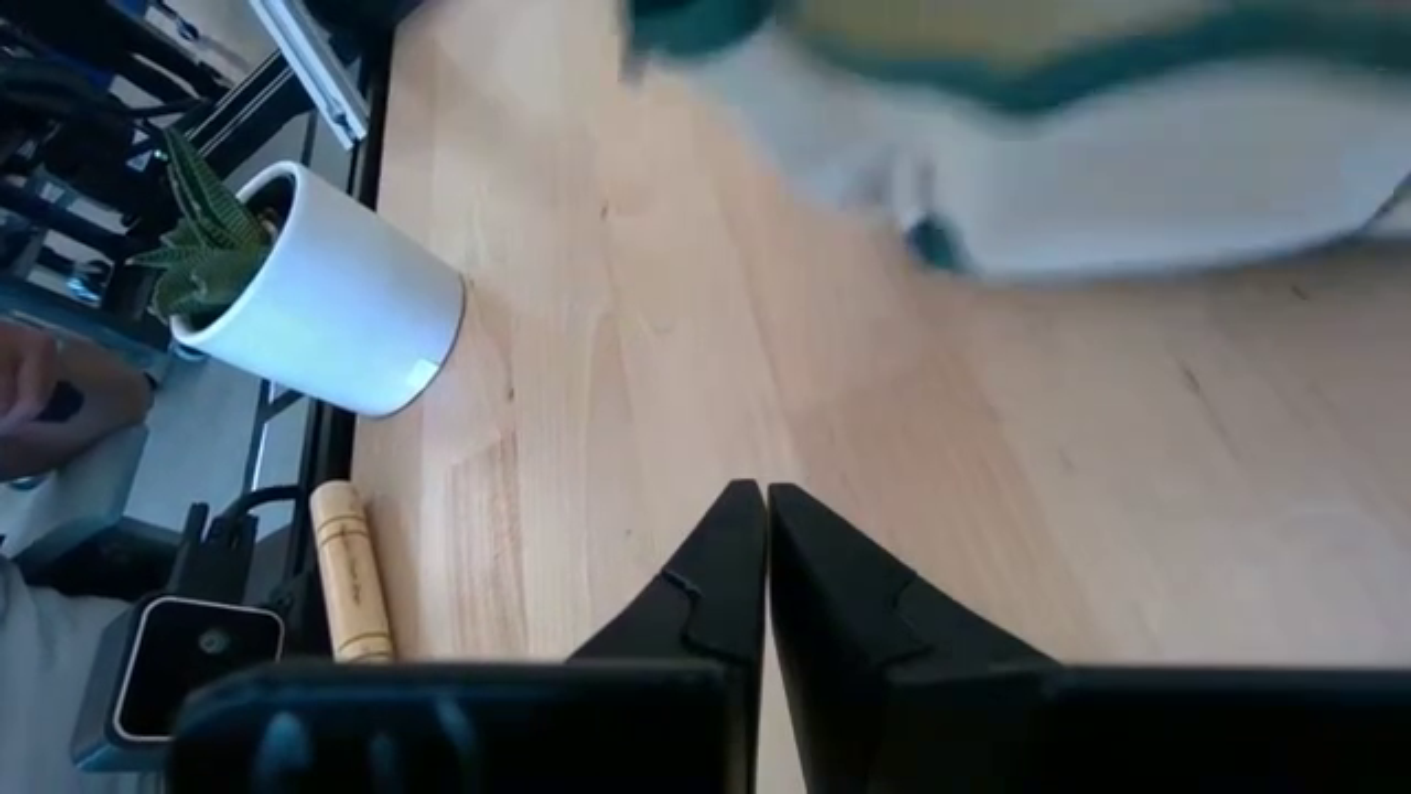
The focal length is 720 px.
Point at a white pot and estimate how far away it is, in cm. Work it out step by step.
Pixel: (340, 323)
Opposite edges: (285, 384), (374, 215)
Size in pixels = √((374 − 285)² + (384 − 215)²) = 191 px
True size ≈ 7.0 cm
Distance = focal length × true size / size in pixels = 720 × 7.0 / 191 = 26.4 cm
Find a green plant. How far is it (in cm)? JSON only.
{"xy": [212, 252], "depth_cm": 23.8}
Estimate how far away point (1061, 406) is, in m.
0.15
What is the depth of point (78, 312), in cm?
238.1
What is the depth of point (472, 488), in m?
0.24
